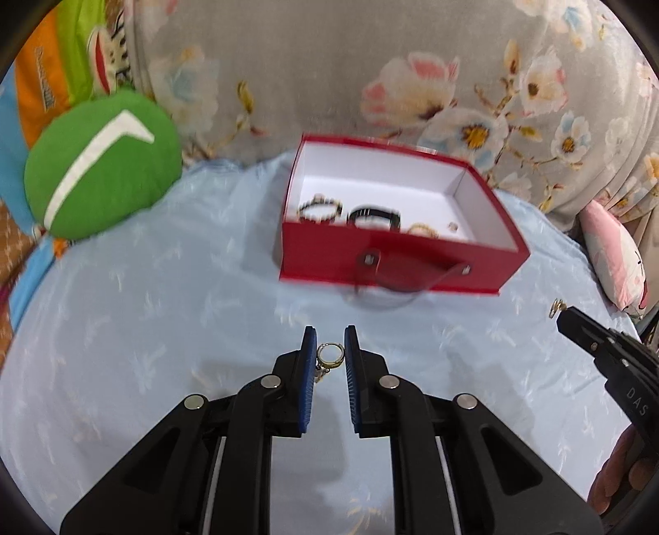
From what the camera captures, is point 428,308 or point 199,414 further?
point 428,308

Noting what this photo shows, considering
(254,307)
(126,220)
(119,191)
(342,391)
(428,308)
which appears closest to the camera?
(342,391)

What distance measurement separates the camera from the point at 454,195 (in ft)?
1.556

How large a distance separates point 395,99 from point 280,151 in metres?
0.255

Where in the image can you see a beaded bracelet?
[320,207]

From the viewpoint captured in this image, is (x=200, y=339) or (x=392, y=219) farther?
(x=392, y=219)

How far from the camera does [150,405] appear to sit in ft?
0.540

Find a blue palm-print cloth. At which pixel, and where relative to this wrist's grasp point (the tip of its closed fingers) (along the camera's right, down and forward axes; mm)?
(165, 329), offset (-177, 33, 96)

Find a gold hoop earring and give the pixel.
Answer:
(330, 355)

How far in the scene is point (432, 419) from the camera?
0.064m

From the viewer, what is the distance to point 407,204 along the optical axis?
438 mm

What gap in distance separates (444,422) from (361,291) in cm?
24.3

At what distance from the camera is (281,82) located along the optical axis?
361mm

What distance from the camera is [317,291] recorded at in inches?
11.67

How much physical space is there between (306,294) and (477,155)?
50.4cm

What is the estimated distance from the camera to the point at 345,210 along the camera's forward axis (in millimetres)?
404

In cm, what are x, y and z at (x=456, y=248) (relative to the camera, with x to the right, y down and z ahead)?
(14.4, -2.1, 26.2)

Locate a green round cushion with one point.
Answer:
(103, 181)

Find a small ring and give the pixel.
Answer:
(453,225)

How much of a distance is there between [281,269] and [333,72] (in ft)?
1.156

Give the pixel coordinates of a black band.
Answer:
(373, 212)

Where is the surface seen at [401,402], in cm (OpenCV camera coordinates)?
(2.3, 4.2, 6.9)

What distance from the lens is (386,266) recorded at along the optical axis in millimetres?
273
